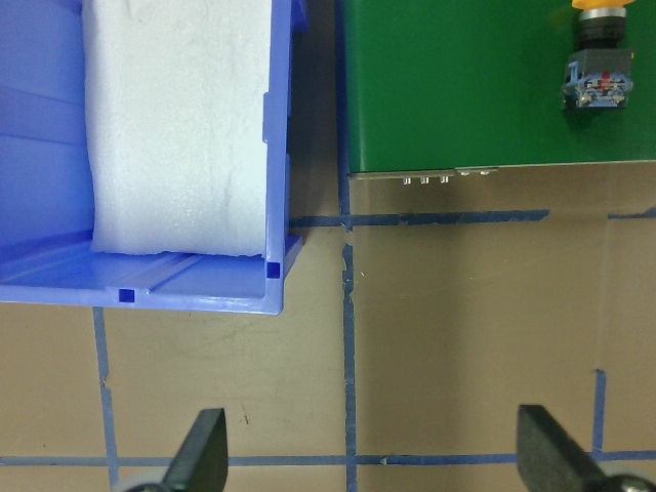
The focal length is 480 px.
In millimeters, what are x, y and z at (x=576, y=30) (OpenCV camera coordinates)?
(176, -156, 340)

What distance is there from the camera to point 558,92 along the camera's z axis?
1.132 feet

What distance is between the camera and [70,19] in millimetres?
377

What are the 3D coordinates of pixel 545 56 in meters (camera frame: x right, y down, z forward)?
(0.155, -0.138, 0.342)

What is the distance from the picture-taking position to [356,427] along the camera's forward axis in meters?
0.467

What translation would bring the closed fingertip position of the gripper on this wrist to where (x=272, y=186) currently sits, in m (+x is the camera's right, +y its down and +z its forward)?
(-0.049, -0.096, 0.134)

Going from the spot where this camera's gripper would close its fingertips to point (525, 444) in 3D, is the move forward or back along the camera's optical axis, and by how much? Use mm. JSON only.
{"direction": "back", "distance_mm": 22}

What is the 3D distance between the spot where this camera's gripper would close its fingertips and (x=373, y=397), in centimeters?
31.5

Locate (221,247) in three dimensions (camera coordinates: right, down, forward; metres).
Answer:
(-0.094, 0.000, 0.410)

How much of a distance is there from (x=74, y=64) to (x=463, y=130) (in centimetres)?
31.4

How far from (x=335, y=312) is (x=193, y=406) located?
170 mm

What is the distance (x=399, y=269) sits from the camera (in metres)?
0.441

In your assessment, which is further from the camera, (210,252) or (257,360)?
(257,360)

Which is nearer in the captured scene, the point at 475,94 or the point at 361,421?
the point at 475,94

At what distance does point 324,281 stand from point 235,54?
0.210 m

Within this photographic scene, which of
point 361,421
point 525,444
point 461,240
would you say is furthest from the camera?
point 361,421

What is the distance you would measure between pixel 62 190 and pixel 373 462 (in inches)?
14.81

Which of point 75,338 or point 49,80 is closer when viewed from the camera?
point 49,80

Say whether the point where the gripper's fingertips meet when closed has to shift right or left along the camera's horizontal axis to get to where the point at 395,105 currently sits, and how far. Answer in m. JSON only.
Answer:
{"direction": "right", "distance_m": 0.035}

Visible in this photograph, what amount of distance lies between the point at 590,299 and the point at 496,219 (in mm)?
117

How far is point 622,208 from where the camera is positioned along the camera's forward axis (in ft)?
1.402

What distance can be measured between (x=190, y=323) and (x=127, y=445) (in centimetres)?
14.5

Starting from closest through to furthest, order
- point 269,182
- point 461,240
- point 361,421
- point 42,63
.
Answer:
1. point 269,182
2. point 42,63
3. point 461,240
4. point 361,421

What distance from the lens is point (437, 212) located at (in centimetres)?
43.2

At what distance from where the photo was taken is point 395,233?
43.6cm

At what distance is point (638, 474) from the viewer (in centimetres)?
46.6

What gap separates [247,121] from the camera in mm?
393
